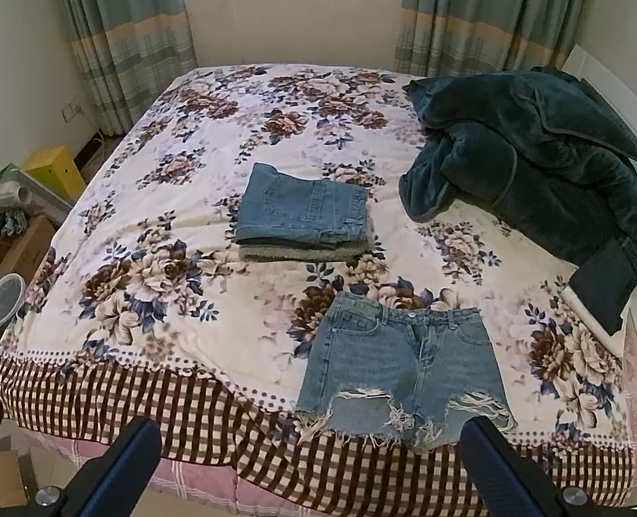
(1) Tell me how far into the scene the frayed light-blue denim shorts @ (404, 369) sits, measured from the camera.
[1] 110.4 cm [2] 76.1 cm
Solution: 2
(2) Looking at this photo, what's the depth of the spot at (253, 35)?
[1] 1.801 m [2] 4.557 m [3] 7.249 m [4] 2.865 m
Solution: 1
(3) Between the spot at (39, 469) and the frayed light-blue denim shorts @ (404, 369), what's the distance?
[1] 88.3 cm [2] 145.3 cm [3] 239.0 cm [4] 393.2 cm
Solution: 2
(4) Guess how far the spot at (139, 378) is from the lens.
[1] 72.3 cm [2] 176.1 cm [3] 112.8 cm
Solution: 1
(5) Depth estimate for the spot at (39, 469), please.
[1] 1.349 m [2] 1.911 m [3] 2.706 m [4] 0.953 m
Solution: 4
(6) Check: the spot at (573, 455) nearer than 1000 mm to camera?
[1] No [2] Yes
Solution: 2
